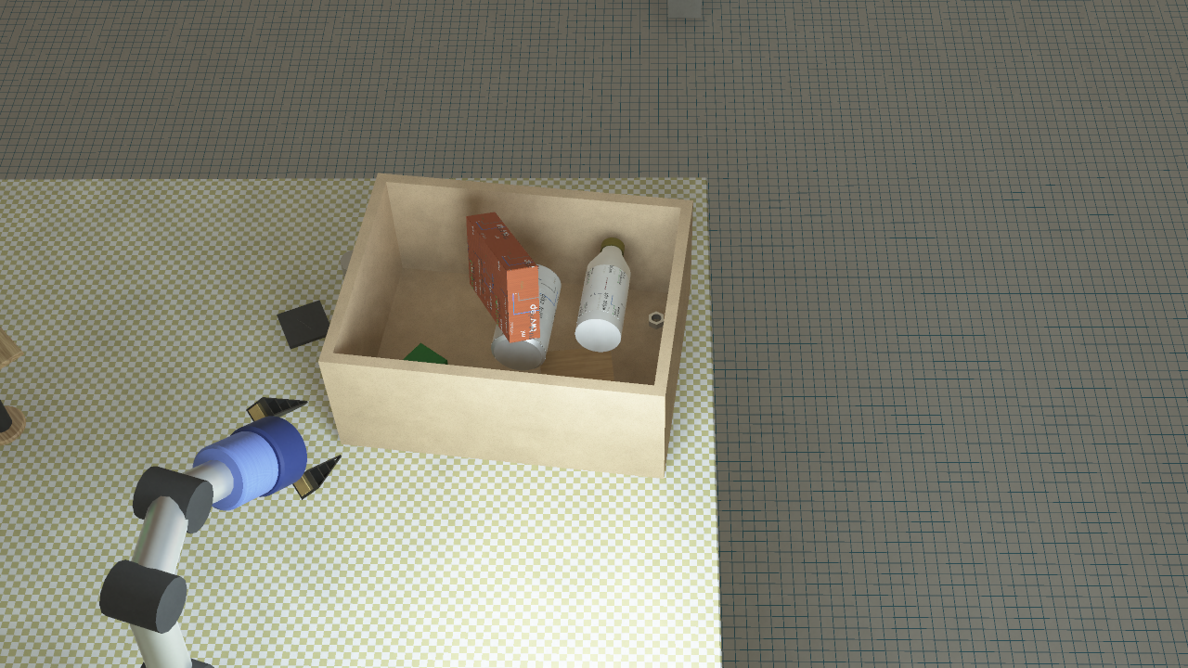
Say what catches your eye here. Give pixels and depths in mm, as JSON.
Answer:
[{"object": "tile", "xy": [304, 324], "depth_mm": 2025}]

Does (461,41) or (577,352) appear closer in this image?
(577,352)

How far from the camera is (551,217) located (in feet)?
6.43

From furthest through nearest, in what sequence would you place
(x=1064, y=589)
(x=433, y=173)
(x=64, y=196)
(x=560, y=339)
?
(x=433, y=173) > (x=1064, y=589) > (x=64, y=196) > (x=560, y=339)

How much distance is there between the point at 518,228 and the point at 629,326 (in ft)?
0.63

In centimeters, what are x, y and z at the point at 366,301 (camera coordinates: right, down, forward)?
(-28.0, -3.9, 191.1)

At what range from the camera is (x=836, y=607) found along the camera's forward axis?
2437mm

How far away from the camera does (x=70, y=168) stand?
307.7cm

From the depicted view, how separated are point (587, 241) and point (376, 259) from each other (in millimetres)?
269

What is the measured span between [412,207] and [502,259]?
25.1 centimetres

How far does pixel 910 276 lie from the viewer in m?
2.85

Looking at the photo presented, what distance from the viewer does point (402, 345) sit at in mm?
2002

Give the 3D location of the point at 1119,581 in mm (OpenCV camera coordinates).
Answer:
(830, 390, 2451)

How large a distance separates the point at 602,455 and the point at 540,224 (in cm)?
32.0

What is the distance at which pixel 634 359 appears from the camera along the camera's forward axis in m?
1.98

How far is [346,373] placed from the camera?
179.0cm

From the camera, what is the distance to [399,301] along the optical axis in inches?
80.62

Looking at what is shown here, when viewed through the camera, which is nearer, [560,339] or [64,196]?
[560,339]
